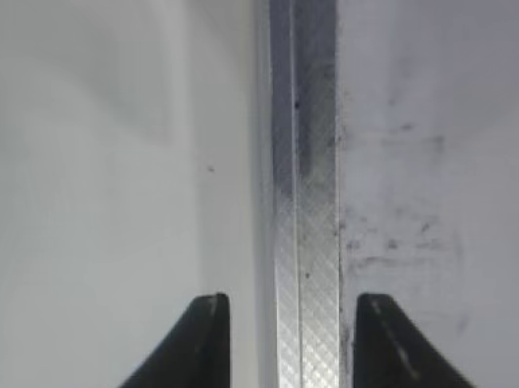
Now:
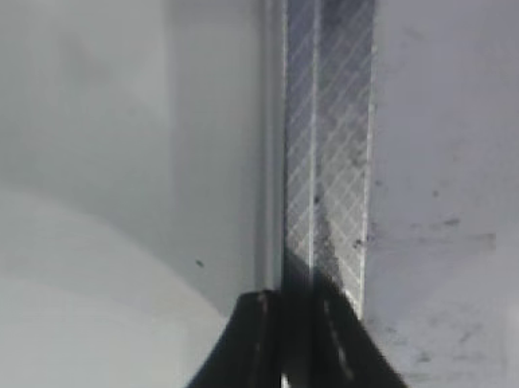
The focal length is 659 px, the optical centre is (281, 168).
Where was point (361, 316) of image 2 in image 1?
[338, 204]
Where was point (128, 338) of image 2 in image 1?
[155, 226]
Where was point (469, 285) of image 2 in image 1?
[426, 183]
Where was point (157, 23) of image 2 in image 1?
out of view
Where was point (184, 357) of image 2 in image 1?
[200, 244]
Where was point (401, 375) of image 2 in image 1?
[374, 260]
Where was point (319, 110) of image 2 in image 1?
[298, 36]
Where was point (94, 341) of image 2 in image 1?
[129, 227]
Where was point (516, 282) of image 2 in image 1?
[465, 182]
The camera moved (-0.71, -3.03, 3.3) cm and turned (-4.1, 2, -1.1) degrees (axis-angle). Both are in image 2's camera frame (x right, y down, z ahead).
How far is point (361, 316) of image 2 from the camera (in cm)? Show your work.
Match in image 1: (338, 204)
Lens distortion: small
Corrected for the turn = (338, 204) rotated by (4.1, -2, 1.1) degrees = (315, 158)
Disparity in y = 158 - 316 = -158 px
Pixels from centre = 158 - 168 = -10 px
Depth = (focal length * move down - pixels from centre * move ahead) / disparity = (659 * (-3.03) - (-10) * 3.3) / (-158) = (-1996.77 - (-33)) / (-158) = -1963.77 / (-158) = 12.4 cm
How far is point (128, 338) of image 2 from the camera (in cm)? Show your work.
Match in image 1: (155, 226)
Lens distortion: small
Corrected for the turn = (155, 226) rotated by (4.1, -2, 1.1) degrees = (131, 176)
Disparity in y = 176 - 338 = -162 px
Pixels from centre = 176 - 168 = 8 px
Depth = (focal length * move down - pixels from centre * move ahead) / disparity = (659 * (-3.03) - 8 * 3.3) / (-162) = (-1996.77 - 26.4) / (-162) = -2023.17 / (-162) = 12.5 cm
